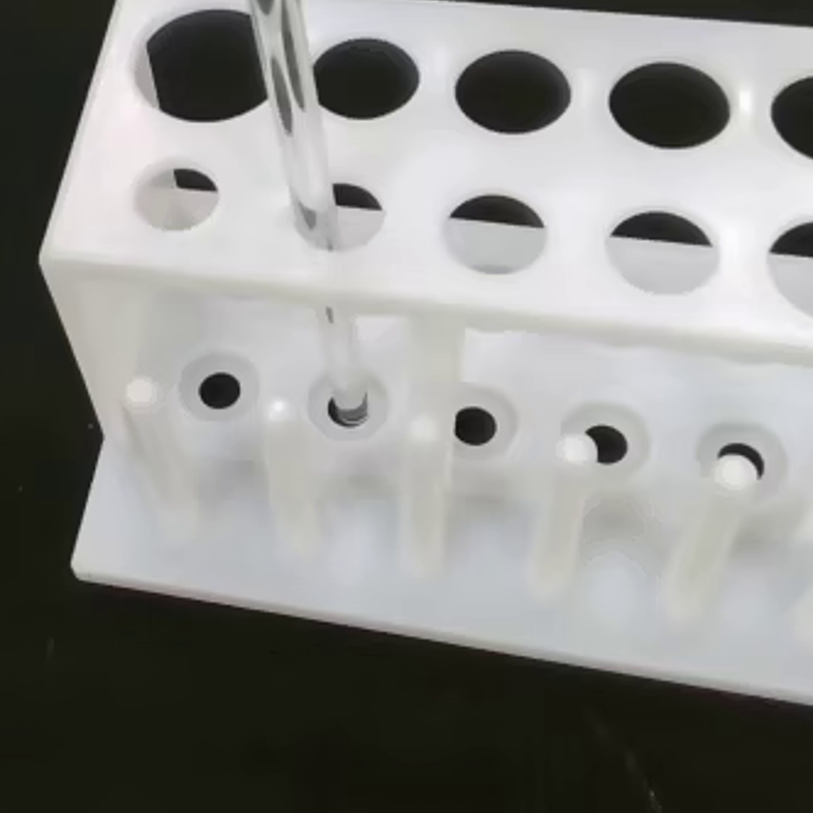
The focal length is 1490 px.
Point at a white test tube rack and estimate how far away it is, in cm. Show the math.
Location: (677, 459)
Opposite edges: (495, 648), (544, 11)
Apparent size = √((544 − 495)² + (648 − 11)²) = 639 px
Actual size ≈ 13.1 cm
Depth = focal length × actual size ÷ apparent size = 1490 × 13.1 ÷ 639 = 30.5 cm
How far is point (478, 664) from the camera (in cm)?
31.2
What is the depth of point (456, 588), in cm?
31.7
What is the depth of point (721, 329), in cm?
25.1
